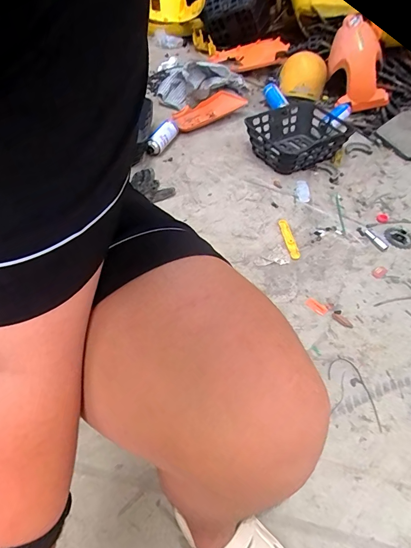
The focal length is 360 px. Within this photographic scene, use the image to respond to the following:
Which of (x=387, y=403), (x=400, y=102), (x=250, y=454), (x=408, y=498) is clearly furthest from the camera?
(x=400, y=102)

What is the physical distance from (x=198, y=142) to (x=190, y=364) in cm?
119.2

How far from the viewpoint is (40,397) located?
21.8cm

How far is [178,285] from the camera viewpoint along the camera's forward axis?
0.23 meters

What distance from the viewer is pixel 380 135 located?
1.21 meters

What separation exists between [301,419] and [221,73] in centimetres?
141.4

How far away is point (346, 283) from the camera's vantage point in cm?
92.2

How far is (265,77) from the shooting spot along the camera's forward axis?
1.51m

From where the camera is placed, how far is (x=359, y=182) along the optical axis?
3.762 ft

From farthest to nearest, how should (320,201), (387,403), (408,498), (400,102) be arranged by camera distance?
(400,102)
(320,201)
(387,403)
(408,498)

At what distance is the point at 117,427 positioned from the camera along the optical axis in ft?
0.76

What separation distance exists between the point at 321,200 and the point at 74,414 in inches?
39.91

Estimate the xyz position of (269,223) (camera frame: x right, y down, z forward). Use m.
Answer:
(0.185, -0.145, 1.030)

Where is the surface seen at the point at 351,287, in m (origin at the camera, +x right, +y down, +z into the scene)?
(0.375, 0.035, 0.913)

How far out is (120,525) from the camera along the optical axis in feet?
1.92

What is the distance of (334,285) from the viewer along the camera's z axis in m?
0.92

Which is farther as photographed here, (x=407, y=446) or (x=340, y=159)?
(x=340, y=159)

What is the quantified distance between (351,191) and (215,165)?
43.9cm

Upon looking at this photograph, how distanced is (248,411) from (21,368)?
136 millimetres

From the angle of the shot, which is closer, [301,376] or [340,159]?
[301,376]

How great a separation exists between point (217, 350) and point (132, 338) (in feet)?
0.18

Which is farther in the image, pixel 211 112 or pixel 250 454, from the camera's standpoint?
pixel 211 112

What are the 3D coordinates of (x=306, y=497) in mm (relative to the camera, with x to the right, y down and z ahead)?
(177, 394, 627)
